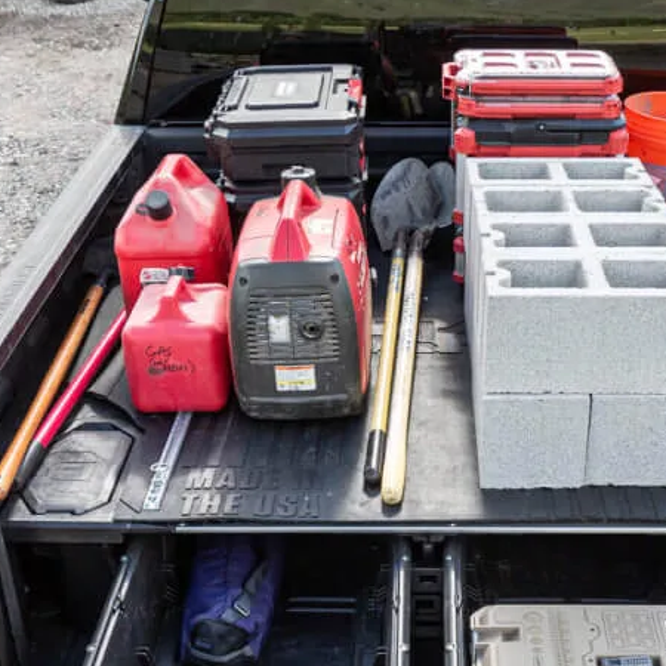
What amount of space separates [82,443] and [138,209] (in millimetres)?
913

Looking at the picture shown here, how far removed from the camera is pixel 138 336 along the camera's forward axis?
3.32 m

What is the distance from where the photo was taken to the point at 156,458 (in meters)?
3.14

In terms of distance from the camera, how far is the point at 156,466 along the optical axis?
3.07 metres

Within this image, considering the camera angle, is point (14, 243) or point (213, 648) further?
point (14, 243)

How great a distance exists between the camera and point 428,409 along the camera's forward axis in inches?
132

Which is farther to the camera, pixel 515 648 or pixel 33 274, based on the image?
pixel 33 274

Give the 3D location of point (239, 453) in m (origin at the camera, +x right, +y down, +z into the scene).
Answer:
(-0.25, 0.33, 3.16)

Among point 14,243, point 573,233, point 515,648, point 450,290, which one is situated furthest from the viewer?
point 14,243

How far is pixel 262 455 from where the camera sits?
124 inches

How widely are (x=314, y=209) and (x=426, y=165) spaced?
3.98ft

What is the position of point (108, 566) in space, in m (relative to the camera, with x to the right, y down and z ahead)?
(-0.58, 0.60, 3.00)

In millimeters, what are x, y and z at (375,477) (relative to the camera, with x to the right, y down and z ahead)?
(109, 374, 2978)

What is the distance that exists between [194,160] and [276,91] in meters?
0.48

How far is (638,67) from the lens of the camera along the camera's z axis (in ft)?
15.8

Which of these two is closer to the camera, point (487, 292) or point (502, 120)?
point (487, 292)

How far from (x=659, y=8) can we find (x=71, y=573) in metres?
3.17

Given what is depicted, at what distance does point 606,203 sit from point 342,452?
1.13 meters

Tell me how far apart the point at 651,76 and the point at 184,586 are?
2.92 metres

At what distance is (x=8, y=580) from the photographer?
110 inches

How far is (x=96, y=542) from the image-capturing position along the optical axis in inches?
113

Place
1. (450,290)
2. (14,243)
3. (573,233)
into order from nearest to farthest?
(573,233) < (450,290) < (14,243)

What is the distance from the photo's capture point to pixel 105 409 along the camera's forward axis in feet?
11.1
